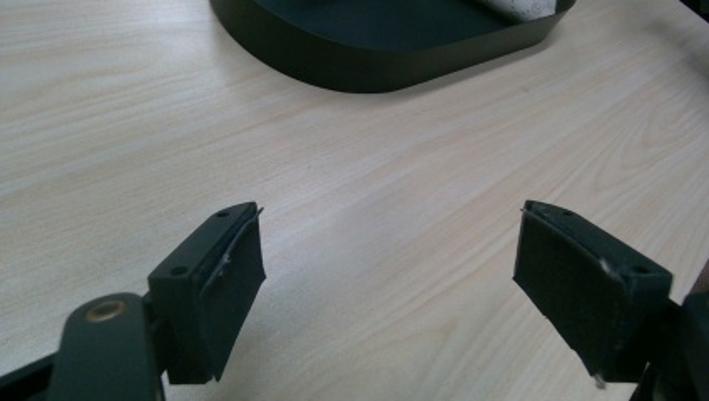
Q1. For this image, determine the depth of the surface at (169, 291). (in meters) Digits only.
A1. 0.063

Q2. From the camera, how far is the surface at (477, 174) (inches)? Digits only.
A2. 7.7

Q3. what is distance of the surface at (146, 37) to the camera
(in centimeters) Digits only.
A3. 17.5

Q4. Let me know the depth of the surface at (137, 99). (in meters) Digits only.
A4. 0.158

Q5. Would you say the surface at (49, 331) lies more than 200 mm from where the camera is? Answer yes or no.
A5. no

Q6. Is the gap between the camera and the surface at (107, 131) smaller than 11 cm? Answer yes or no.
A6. no

